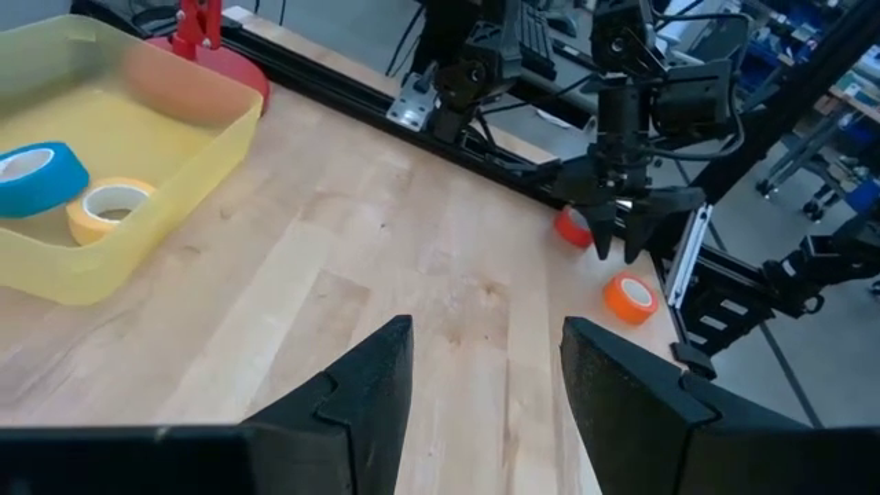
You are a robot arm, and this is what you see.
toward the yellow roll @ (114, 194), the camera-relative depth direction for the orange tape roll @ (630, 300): closer
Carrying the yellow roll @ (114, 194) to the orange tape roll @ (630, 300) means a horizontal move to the right in the frame.
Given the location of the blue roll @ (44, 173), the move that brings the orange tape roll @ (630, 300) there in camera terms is 49 cm left, 11 cm up and 22 cm back.
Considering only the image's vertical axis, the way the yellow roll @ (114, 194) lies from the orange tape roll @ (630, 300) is up.
